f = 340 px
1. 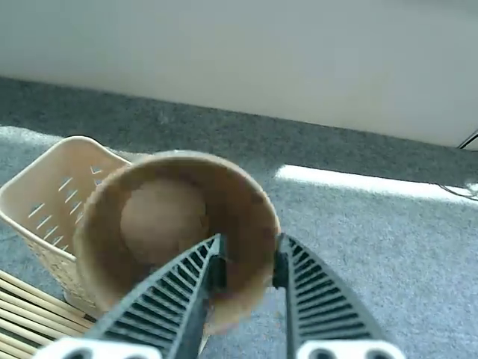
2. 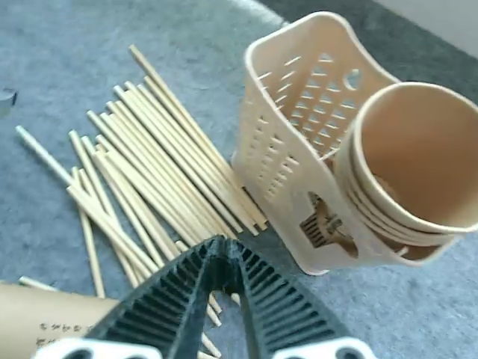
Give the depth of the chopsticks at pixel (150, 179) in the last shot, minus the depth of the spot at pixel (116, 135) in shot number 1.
-13.1cm

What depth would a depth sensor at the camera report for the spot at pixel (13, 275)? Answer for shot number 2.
27.6cm

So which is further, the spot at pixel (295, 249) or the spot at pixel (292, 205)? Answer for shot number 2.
The spot at pixel (295, 249)

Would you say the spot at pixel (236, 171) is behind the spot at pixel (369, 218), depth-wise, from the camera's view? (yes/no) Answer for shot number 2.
Yes

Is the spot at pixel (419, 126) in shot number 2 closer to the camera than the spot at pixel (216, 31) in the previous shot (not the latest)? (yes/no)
Yes

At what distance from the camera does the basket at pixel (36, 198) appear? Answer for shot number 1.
22.6cm

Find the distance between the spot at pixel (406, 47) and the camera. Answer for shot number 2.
41.2cm

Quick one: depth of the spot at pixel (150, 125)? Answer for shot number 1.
46.6cm

